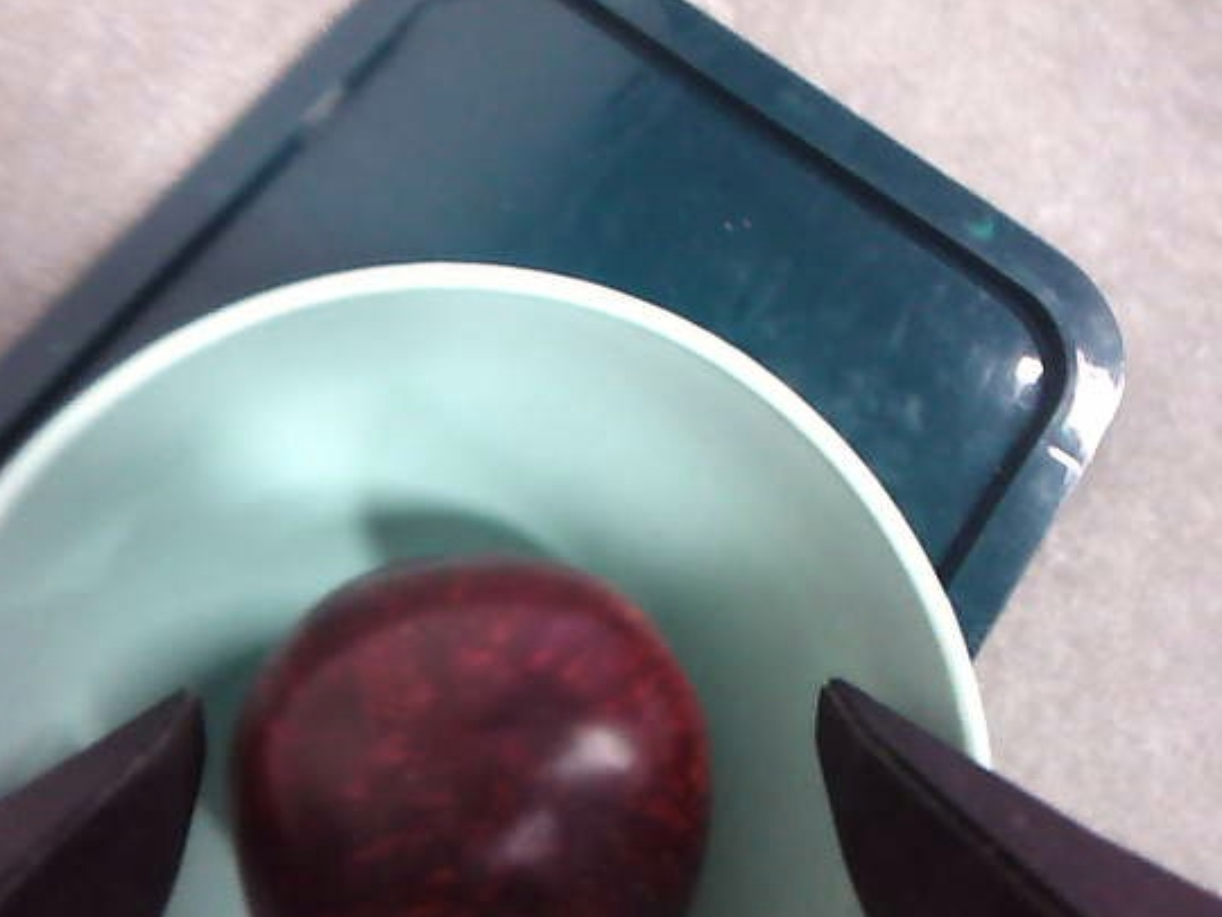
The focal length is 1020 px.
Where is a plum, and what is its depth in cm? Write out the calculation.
Pixel: (478, 793)
Edge pixels: (236, 786), (709, 786)
Apparent size = 709 - 236 = 473 px
Physical size: about 5.2 cm
Depth = focal length * physical size / apparent size = 1020 * 5.2 / 473 = 11.2 cm
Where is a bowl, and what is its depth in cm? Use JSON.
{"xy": [116, 537], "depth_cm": 13.3}
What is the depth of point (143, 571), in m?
0.139
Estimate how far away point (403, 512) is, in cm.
16.8
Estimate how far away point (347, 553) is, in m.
0.168
